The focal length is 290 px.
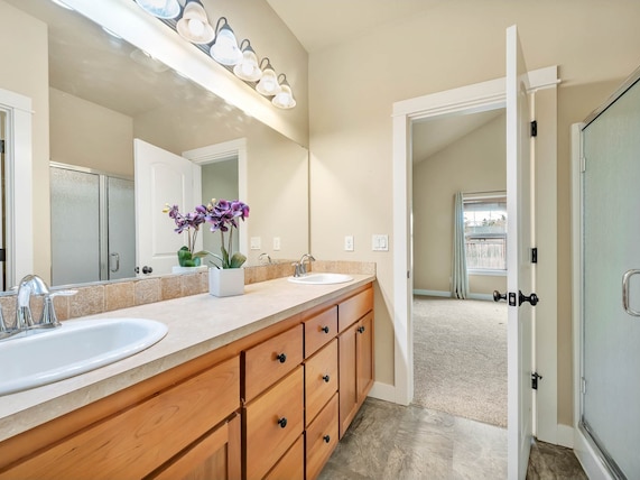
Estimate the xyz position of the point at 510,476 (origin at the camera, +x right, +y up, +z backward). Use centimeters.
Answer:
(76, -94, -121)

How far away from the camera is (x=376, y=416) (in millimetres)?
1892

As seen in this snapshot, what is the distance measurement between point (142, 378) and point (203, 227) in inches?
37.8

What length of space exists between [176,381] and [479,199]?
6073 mm

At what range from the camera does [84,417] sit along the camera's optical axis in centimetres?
50

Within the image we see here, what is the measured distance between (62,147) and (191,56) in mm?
807

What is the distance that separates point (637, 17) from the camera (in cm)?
154

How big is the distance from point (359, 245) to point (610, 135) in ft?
4.54

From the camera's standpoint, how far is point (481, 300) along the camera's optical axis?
550cm

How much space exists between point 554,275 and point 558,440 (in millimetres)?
903

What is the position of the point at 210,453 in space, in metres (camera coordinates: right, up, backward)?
(-0.29, -0.55, -0.74)

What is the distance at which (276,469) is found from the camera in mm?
992

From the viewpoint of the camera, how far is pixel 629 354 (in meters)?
1.23

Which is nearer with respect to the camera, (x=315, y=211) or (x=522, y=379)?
(x=522, y=379)

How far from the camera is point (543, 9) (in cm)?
171

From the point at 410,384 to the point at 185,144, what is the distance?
208 centimetres

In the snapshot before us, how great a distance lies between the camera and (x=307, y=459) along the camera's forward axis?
3.92ft

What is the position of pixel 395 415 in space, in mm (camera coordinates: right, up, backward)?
(477, -1132, -1910)

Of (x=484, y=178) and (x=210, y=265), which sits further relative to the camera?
(x=484, y=178)

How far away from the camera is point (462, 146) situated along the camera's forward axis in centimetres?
571

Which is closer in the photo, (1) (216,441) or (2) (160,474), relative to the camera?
(2) (160,474)

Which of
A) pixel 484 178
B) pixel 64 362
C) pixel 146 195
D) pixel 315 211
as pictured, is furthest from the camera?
pixel 484 178

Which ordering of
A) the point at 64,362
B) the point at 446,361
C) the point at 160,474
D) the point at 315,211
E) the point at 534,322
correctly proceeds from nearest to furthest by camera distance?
the point at 160,474, the point at 64,362, the point at 534,322, the point at 315,211, the point at 446,361
